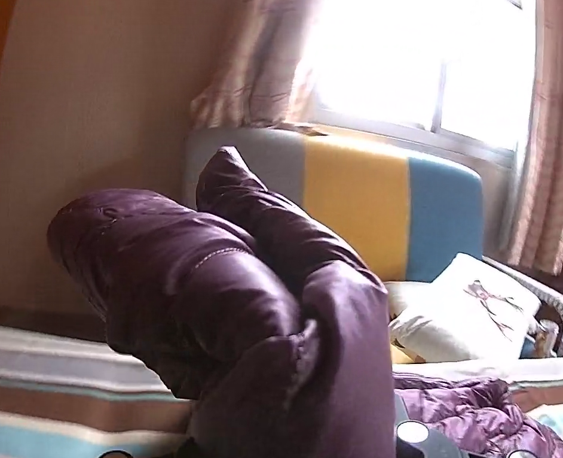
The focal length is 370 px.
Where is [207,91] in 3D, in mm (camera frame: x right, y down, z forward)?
(-242, -444, 1107)

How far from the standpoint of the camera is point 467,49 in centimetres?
140.4

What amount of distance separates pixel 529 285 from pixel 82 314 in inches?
65.31

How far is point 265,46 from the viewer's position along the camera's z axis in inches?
44.16

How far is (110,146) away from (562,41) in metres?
2.013

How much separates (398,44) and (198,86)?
85.3cm

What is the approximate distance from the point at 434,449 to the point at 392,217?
1.128m

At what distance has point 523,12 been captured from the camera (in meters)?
1.285

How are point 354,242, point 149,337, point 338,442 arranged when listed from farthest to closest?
point 354,242 > point 149,337 > point 338,442

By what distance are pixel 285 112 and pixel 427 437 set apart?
3.912 ft

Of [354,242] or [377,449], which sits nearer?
[377,449]

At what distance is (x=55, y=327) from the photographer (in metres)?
1.254

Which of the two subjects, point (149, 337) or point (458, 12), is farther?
point (458, 12)

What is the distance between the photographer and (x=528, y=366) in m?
0.458

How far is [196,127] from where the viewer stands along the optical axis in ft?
3.710

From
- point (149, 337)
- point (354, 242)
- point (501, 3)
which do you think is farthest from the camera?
point (501, 3)

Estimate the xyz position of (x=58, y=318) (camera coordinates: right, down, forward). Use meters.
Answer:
(-0.929, 0.334, 1.284)

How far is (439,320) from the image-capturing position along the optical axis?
740 mm

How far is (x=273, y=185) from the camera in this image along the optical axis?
1.056 m

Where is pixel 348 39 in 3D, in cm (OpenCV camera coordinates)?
(25.4, -78.8, 135.4)

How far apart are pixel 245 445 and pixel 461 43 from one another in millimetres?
1812

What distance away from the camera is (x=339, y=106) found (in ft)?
4.687

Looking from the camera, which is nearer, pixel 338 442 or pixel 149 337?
pixel 338 442
